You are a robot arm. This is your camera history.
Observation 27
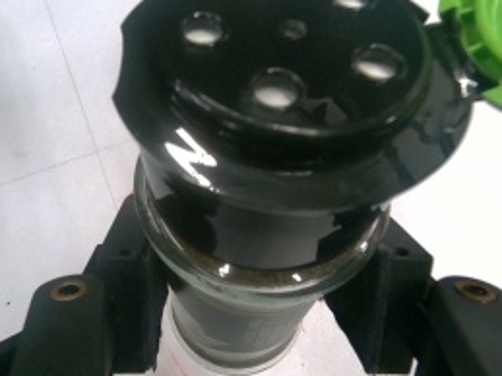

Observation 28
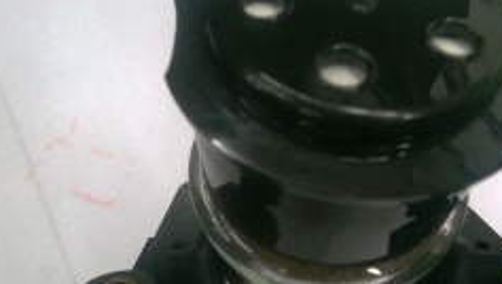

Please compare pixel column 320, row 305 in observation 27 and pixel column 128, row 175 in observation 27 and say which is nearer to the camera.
pixel column 320, row 305 in observation 27
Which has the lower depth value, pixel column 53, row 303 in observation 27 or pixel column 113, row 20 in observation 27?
pixel column 53, row 303 in observation 27
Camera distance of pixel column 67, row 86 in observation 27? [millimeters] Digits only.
294
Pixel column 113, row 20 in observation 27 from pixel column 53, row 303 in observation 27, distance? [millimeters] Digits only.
324
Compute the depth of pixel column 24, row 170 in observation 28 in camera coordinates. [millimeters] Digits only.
208
